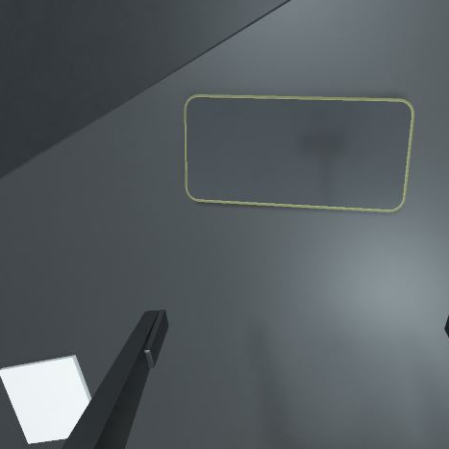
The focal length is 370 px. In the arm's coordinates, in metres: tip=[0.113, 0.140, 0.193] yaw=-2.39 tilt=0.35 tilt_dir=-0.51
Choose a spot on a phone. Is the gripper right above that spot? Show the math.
Phone: at (298, 151)
Where the gripper would land: (313, 234)
Gap right in the picture: about -0.011 m
Gap up in the picture: about 0.058 m
Picture right, in the arm's axes = (cos(yaw), sin(yaw)) = (cos(-2.39), sin(-2.39)) = (-0.731, -0.683)
Picture up, in the arm's axes = (-sin(yaw), cos(yaw)) = (0.683, -0.731)
Move = gap right * picture right + gap up * picture up = -0.011 * (-0.731, -0.683) + 0.058 * (0.683, -0.731) = (0.048, -0.035) m
New position = tip + move = (0.113, 0.140) + (0.048, -0.035) = (0.161, 0.105) m
Distance to move = sqrt(0.048^2 + (-0.035)^2) = 0.059 m
Lined up (within 0.02 m)? 0.059 >= 0.02, so no
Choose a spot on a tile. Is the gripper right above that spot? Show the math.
Tile: at (47, 397)
Where the gripper would land: (313, 234)
Gap right in the picture: about -0.223 m
Gap up in the picture: about -0.149 m
Picture right, in the arm's axes = (cos(yaw), sin(yaw)) = (cos(-2.39), sin(-2.39)) = (-0.731, -0.683)
Picture up, in the arm's axes = (-sin(yaw), cos(yaw)) = (0.683, -0.731)
Move = gap right * picture right + gap up * picture up = -0.223 * (-0.731, -0.683) + (-0.149) * (0.683, -0.731) = (0.061, 0.261) m
New position = tip + move = (0.113, 0.140) + (0.061, 0.261) = (0.174, 0.401) m
Distance to move = sqrt(0.061^2 + 0.261^2) = 0.268 m
Lined up (within 0.02 m)? 0.268 >= 0.02, so no
